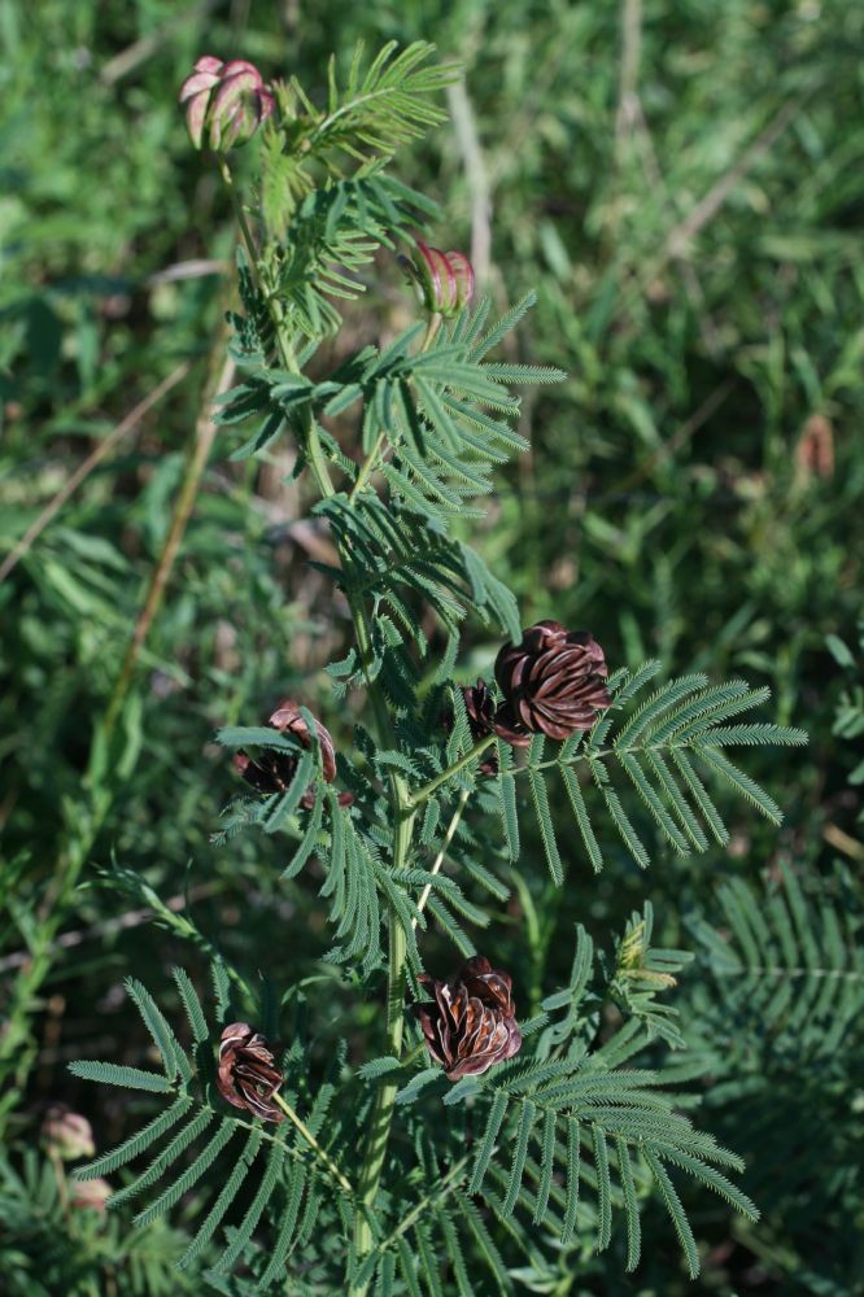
Planning a pinch grasp on the dark brown seed head at <470, 1020>: how wide is it?
[A] 0.022 metres
[B] 0.012 metres
[A] 0.022 metres
At what distance from the camera does the branching stem at <441, 852> appear?
[A] 0.215 metres
[B] 0.412 metres
[B] 0.412 metres
How far away does the dark brown seed head at <470, 1020> sit from the point where this was shot?
[A] 0.191 metres
[B] 0.383 metres
[C] 0.771 metres
[B] 0.383 metres
